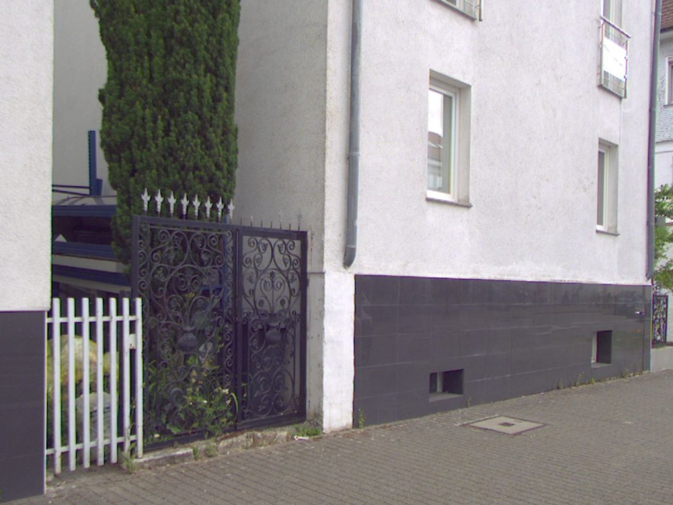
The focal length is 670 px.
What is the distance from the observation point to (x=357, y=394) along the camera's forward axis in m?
6.57

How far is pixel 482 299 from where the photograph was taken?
8.31 m

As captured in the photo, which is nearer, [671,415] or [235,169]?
[235,169]

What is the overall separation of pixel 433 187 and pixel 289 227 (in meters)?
2.42

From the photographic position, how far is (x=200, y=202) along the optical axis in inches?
217

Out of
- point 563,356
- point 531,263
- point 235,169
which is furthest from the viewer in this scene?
point 563,356

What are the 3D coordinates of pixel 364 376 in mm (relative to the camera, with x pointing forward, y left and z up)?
(6617, -266, -1186)

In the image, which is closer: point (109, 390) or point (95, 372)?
point (95, 372)

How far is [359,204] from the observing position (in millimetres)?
6684

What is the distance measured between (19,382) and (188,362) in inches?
68.2

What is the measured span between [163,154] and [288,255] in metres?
1.68

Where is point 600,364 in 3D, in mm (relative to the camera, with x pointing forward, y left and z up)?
(11040, -4151, -1726)

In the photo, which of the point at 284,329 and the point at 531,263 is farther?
the point at 531,263

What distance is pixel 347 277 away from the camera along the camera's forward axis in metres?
6.55

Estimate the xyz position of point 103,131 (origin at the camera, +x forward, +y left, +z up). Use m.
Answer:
(5.54, 1.98, 0.99)

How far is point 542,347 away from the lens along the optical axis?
9.49m

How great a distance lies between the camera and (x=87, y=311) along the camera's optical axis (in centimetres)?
458

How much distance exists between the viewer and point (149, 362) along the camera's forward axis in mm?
5385

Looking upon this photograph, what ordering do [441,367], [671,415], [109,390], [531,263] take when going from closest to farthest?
[109,390] < [441,367] < [671,415] < [531,263]

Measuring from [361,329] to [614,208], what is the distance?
22.6 ft

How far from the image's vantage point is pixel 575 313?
405 inches

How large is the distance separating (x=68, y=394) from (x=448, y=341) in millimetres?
4364

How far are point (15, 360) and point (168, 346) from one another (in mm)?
1503
